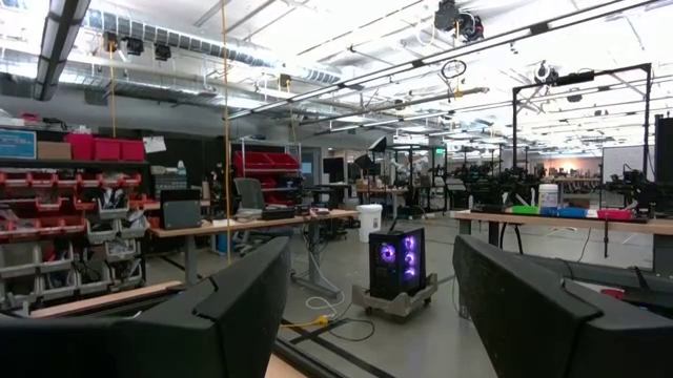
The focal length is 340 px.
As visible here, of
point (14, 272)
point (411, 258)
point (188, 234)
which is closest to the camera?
point (14, 272)

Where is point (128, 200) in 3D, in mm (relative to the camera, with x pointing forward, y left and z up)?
(1953, 1209, -56)

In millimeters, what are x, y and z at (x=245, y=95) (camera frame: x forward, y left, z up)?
(5047, 1371, 1419)

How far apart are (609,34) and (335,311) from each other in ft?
13.423

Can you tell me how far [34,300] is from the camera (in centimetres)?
164.8

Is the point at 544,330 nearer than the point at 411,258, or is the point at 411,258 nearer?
the point at 544,330

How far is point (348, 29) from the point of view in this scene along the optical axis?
3778mm

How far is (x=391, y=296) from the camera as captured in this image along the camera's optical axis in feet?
8.236

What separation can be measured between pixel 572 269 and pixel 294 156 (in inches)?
145.91

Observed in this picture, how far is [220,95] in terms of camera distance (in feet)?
15.535

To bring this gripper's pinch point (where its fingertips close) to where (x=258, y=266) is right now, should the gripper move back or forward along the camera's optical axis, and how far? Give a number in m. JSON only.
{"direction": "back", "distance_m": 0.029}

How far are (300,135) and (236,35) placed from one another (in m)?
1.713

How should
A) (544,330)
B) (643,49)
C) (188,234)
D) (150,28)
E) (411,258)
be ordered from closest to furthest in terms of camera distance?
(544,330) → (188,234) → (411,258) → (150,28) → (643,49)

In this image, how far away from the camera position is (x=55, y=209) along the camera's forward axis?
171.3 centimetres

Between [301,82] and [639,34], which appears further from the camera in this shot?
[301,82]

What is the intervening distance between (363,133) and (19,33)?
13.305ft

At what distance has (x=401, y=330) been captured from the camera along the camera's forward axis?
223.7cm

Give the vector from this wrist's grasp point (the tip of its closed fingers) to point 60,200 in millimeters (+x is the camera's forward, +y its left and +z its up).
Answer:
(1608, 1426, -31)

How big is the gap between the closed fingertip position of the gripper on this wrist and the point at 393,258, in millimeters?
2474

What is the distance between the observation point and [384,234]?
2550mm

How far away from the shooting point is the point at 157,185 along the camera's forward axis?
13.143 ft

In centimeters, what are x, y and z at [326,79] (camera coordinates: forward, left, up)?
(476.4, 15.8, 155.9)

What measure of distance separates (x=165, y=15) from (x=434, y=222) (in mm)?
4257

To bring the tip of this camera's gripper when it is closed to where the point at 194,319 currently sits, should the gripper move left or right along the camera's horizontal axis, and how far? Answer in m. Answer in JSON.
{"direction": "left", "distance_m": 0.035}

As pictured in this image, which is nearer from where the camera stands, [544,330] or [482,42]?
[544,330]

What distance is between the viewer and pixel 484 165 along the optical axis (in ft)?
15.737

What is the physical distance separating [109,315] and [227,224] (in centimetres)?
164.6
